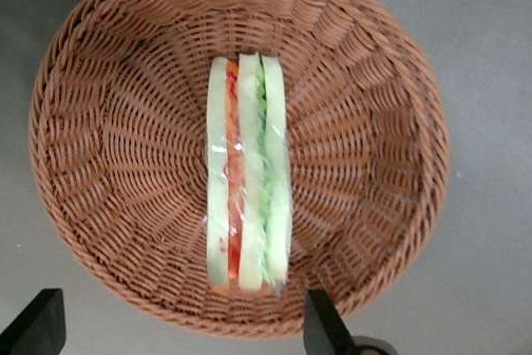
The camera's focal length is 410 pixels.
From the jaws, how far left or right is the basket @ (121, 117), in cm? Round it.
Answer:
Left: 6 cm
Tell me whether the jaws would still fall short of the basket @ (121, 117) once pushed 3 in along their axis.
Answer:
Yes
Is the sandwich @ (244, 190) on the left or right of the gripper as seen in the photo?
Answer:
Right
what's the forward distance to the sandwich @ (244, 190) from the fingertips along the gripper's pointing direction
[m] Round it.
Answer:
0.08 m
